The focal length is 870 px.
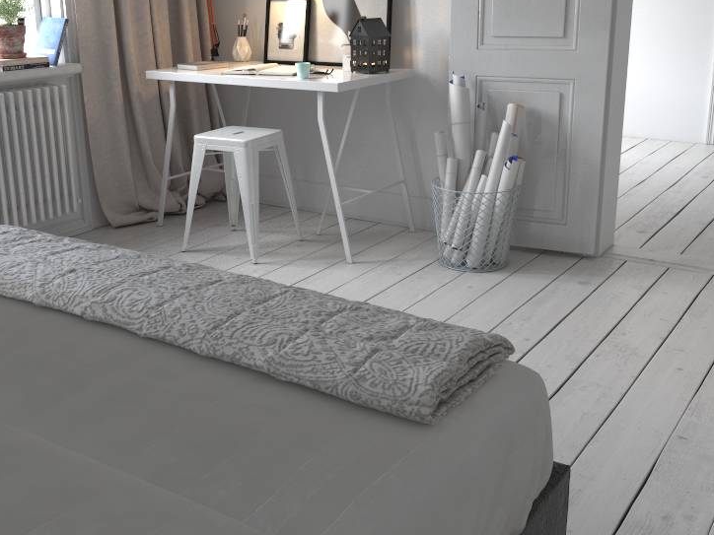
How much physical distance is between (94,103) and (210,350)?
9.68 feet

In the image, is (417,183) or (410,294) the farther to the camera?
(417,183)

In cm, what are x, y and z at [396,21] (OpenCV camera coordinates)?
(19, -115, 405)

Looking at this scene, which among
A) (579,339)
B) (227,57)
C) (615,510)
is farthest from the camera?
(227,57)

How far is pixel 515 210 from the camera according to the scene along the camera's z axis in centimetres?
366

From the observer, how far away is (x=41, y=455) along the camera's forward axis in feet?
3.77

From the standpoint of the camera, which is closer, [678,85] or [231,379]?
[231,379]

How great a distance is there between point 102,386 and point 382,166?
3032 millimetres

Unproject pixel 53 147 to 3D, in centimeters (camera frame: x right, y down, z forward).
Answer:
(-137, -54, 389)

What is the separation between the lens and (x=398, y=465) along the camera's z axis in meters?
1.24

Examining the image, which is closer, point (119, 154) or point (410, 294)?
point (410, 294)

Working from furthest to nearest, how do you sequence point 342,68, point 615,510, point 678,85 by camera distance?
point 678,85 → point 342,68 → point 615,510

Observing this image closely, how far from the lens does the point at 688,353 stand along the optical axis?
290 centimetres

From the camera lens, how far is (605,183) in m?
3.77

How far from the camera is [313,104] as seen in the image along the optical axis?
444cm

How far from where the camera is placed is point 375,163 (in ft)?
14.2

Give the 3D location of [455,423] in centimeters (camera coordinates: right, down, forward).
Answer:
(15, 24, 136)

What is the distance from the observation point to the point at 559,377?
2724mm

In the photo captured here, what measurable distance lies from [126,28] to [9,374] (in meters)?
2.97

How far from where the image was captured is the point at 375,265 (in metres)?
3.76

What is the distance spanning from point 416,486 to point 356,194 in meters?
3.31

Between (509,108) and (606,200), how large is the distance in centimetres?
60

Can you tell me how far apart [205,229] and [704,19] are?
400 cm
